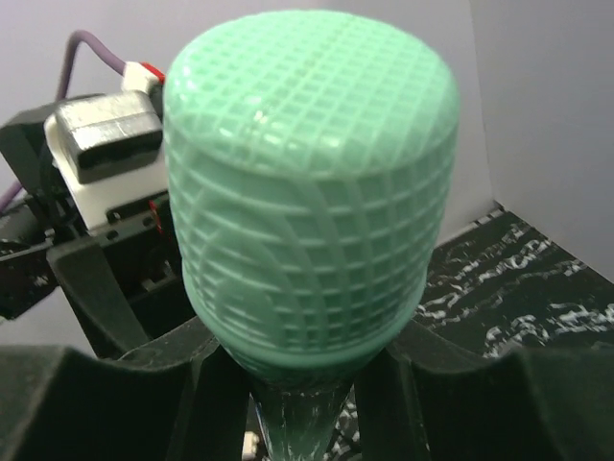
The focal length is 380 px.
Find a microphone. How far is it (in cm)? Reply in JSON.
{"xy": [312, 119], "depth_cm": 5.1}
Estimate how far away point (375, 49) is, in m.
0.062
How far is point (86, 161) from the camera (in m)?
0.176
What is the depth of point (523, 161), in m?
0.647
